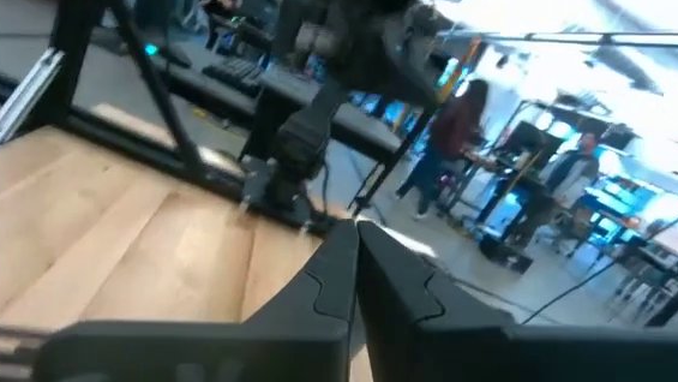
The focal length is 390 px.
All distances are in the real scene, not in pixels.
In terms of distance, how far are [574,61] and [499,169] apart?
152.7cm

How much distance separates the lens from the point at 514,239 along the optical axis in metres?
4.513

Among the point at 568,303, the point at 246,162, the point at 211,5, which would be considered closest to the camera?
the point at 246,162

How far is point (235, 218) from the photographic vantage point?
59.2cm

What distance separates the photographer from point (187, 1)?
4849 mm

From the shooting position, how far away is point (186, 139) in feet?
1.928

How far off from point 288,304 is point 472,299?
3.0 centimetres

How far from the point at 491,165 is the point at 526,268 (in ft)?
4.134

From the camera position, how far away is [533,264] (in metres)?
4.987

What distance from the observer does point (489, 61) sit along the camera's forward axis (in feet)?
16.297

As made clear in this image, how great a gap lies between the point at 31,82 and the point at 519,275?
4652mm

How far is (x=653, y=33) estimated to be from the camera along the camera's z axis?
3.932 meters

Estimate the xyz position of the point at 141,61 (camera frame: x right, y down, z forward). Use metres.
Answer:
(-0.279, -0.181, 0.534)

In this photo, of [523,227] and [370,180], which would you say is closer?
[370,180]

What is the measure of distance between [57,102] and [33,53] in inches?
129.74

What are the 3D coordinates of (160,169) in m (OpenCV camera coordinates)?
(-0.281, -0.033, 0.598)

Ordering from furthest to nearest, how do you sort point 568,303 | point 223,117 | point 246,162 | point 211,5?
point 568,303 → point 211,5 → point 223,117 → point 246,162

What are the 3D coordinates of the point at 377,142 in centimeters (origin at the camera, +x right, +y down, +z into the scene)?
(10.2, -13.1, 105.4)

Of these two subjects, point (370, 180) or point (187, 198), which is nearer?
point (187, 198)

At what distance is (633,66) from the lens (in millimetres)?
4365

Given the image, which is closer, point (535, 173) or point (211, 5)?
point (211, 5)

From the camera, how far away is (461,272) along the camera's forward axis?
11.726ft

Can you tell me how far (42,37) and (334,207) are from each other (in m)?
3.984
